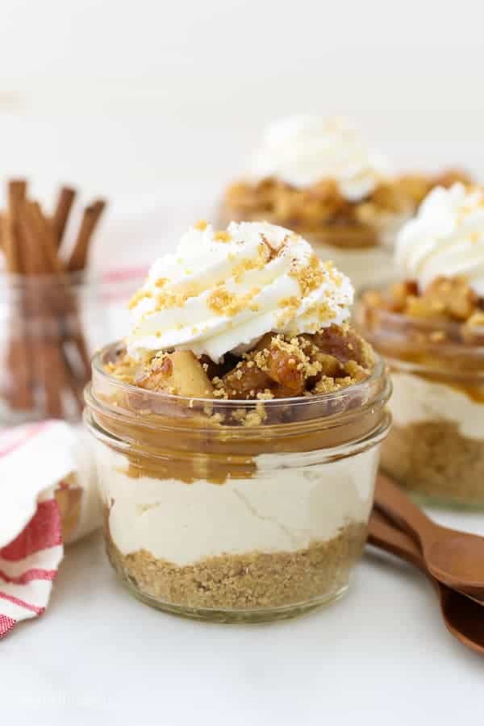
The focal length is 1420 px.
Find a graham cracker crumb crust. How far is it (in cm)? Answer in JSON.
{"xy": [247, 575], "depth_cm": 32.8}
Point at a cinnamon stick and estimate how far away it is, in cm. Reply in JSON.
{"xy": [85, 235], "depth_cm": 49.3}
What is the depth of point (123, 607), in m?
0.346
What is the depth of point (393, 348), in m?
0.409
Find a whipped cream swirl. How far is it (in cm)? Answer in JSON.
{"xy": [235, 291], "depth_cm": 33.7}
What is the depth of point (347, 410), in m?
0.331
